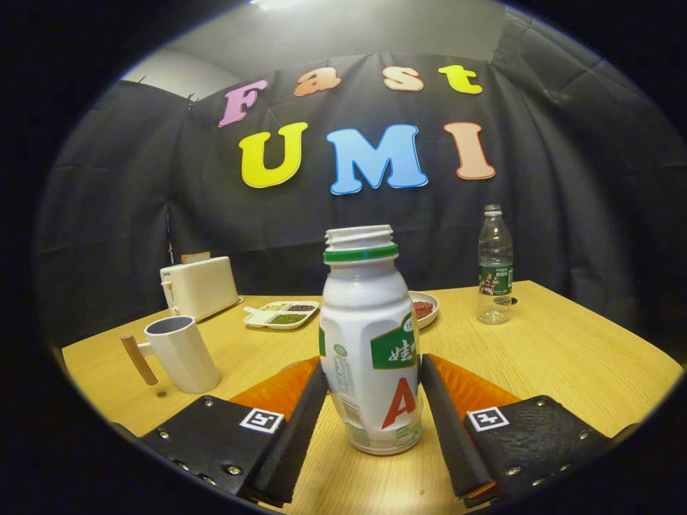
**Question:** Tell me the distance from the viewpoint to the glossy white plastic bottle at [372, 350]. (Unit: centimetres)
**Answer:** 9.7 centimeters

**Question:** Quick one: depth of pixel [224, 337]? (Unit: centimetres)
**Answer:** 40.1 centimeters

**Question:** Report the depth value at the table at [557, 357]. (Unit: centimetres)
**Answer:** 17.1 centimeters

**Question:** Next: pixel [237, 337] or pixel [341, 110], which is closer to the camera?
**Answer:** pixel [237, 337]

